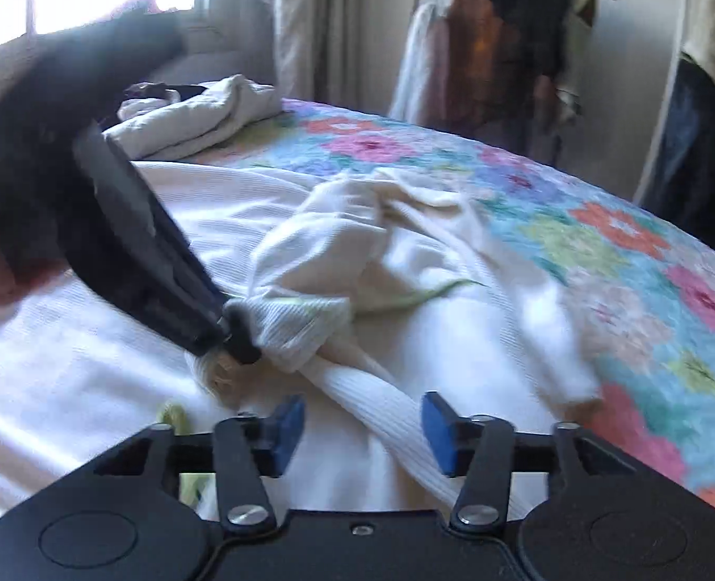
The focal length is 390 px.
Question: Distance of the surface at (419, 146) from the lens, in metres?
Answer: 0.686 m

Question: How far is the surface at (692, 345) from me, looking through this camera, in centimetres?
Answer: 28.5 cm

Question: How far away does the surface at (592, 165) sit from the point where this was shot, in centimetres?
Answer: 107.1 cm

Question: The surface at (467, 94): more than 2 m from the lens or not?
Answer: no

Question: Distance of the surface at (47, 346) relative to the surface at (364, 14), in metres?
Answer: 1.660 m

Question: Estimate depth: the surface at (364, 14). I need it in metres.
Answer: 1.344 m

